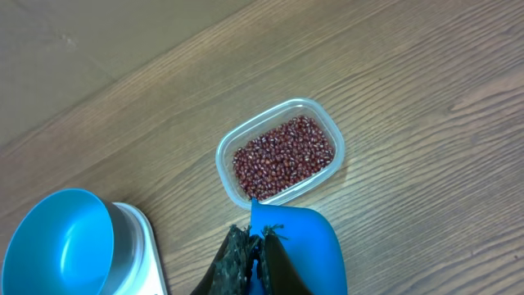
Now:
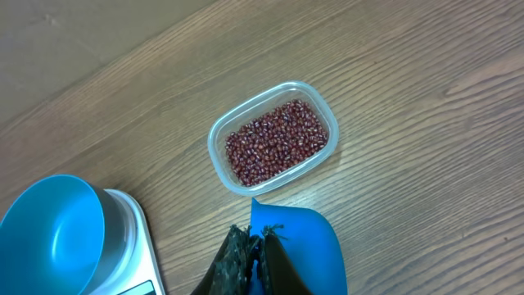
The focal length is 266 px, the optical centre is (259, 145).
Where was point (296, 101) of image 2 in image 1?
[302, 117]
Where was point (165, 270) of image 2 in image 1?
[172, 285]
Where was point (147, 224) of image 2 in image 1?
[155, 238]
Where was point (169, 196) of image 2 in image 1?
[176, 210]
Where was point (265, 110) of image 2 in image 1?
[272, 125]
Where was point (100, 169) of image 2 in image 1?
[109, 182]
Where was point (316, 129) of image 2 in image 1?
[322, 144]
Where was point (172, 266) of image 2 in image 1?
[178, 281]
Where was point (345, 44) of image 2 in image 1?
[349, 61]
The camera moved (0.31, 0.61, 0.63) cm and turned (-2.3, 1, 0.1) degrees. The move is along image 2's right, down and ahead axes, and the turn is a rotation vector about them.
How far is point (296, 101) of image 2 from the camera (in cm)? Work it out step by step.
Same point in image 1: (302, 117)
Lens distortion: small
Corrected for the turn = (302, 117) rotated by (2.3, -1, -0.1) degrees = (297, 106)
Disparity in y = 106 - 101 = 5 px, too small to triangulate
Estimated depth ~ 37.0 cm
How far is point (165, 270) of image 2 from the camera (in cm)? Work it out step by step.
Same point in image 1: (172, 285)
Lens distortion: small
Corrected for the turn = (172, 285) rotated by (2.3, -1, -0.1) degrees = (169, 273)
Disparity in x = 169 - 165 = 4 px, too small to triangulate
Estimated depth ~ 38.7 cm
